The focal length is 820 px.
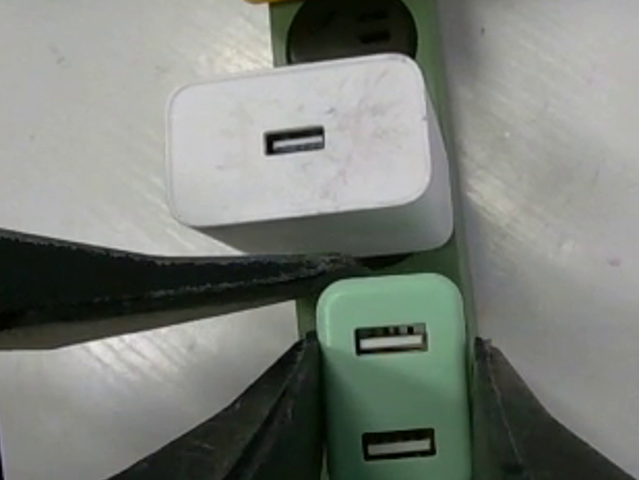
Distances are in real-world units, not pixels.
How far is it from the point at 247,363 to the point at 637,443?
0.12 m

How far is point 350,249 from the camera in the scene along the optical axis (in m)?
0.20

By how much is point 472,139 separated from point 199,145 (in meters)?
0.10

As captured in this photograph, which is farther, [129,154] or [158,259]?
[129,154]

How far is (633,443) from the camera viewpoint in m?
0.22

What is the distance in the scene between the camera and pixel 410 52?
0.726 feet

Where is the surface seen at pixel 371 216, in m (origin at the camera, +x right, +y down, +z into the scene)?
(0.011, -0.005, 0.166)

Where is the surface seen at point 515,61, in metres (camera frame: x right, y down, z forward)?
(0.060, -0.055, 0.244)

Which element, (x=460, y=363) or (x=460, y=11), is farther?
(x=460, y=11)

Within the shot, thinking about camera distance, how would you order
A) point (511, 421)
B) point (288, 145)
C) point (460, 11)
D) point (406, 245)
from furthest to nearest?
1. point (460, 11)
2. point (406, 245)
3. point (288, 145)
4. point (511, 421)

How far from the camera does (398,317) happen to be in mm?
140

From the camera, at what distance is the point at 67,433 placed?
26.4cm

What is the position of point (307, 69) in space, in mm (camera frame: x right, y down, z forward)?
(-2, -34, 167)

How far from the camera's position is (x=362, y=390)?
0.453 ft

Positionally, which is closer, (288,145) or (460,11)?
(288,145)

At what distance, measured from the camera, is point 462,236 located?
0.731ft

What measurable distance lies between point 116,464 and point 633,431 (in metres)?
0.16

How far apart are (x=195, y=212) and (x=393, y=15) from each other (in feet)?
0.30

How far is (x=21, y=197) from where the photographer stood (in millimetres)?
282

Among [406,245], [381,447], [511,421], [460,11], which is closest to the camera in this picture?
[511,421]

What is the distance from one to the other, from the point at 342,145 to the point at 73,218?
0.14 m

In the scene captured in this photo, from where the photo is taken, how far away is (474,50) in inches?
9.77

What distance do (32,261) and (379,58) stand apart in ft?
0.25
